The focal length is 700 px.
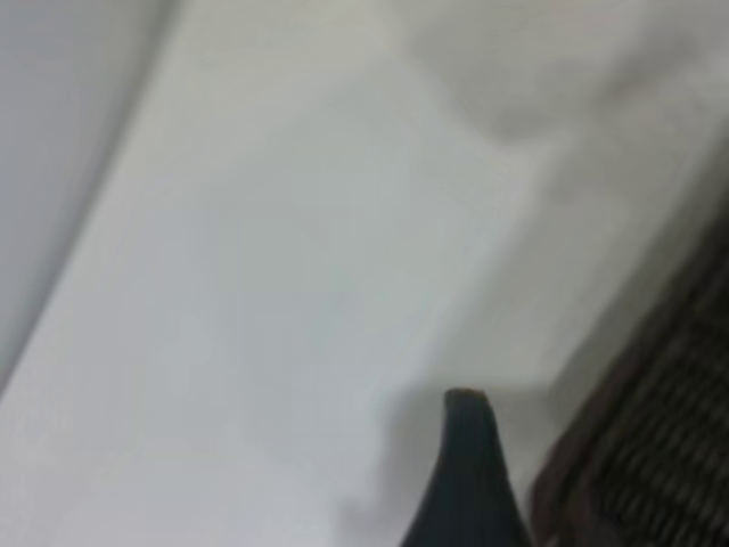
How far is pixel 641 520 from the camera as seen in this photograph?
31.3 cm

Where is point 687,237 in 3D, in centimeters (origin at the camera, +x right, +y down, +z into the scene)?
(15.5, -2.2, 34.5)

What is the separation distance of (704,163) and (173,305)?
298 mm

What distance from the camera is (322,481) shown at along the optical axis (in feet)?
1.233

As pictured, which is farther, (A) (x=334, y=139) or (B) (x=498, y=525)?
(A) (x=334, y=139)

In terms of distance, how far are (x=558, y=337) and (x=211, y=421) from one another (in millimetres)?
196

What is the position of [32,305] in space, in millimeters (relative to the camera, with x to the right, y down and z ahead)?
(-206, 15, 428)

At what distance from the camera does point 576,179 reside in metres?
0.370

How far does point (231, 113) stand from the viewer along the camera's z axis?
43.0 centimetres

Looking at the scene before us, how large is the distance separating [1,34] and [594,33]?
0.304m

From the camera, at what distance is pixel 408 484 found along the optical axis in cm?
36.8

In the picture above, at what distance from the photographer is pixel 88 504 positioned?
398 millimetres

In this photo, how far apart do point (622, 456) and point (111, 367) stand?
0.284m

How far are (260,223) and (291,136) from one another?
5.6 cm

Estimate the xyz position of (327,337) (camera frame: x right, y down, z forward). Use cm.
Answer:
(-2.5, 3.2, 39.1)

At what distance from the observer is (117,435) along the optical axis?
40.3cm

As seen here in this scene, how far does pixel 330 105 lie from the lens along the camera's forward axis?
41.7 centimetres

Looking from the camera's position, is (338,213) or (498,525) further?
(338,213)

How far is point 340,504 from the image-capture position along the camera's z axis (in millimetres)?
372

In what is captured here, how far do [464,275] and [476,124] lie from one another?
0.087m

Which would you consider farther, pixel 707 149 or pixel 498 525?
pixel 707 149
